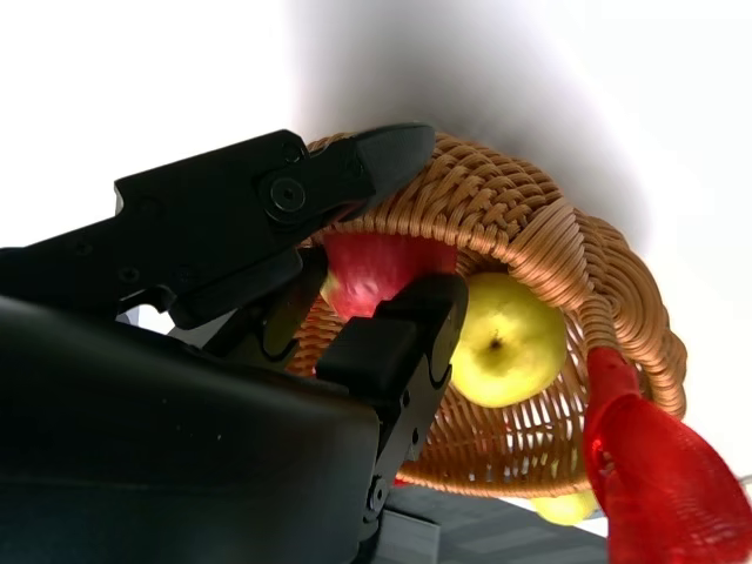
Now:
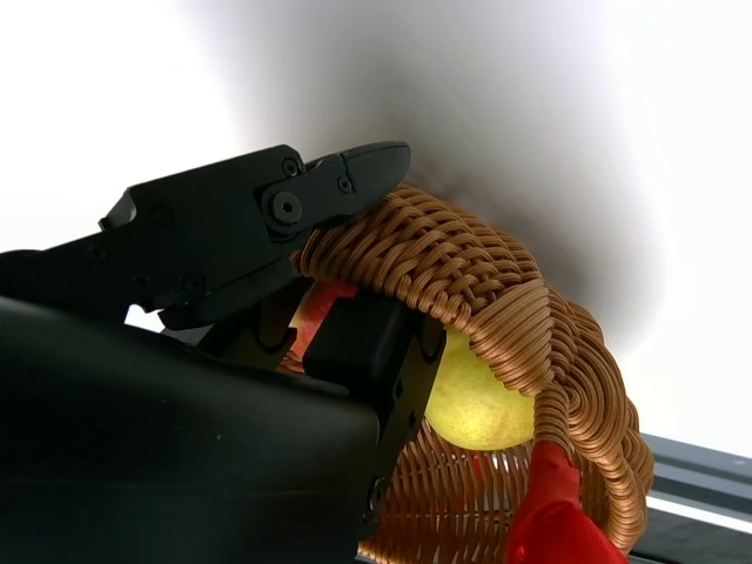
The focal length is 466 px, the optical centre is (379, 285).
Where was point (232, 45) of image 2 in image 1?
[146, 51]
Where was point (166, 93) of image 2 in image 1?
[60, 60]
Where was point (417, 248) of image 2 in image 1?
moved
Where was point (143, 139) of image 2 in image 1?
[16, 88]
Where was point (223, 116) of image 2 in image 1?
[117, 101]
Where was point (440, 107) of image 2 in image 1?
hidden
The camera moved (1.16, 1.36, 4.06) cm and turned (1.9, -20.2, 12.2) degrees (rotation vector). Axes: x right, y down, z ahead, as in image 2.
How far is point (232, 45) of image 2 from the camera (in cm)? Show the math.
Same point in image 1: (146, 51)
Lens distortion: small
Without the rotation = (146, 51) rotated by (-1.9, 20.2, -12.2) degrees = (292, 126)
Parallax in y = 126 - 45 = 81 px
Pixels from centre = 126 - 285 = -159 px
Depth = (focal length * move down - pixels from centre * move ahead) / parallax = (466 * 1.36 - (-159) * 4.06) / 81 = (633.76 - (-645.54)) / 81 = 1279.3 / 81 = 15.8 cm
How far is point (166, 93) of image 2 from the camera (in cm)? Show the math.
Same point in image 1: (60, 60)
Lens distortion: small
Without the rotation = (60, 60) rotated by (-1.9, 20.2, -12.2) degrees = (233, 157)
Parallax in x = 233 - 166 = 67 px
Pixels from centre = 233 - 379 = -146 px
Depth = (focal length * move right - pixels from centre * move ahead) / parallax = (466 * 1.16 - (-146) * 4.06) / 67 = (540.56 - (-592.76)) / 67 = 1133.32 / 67 = 16.9 cm
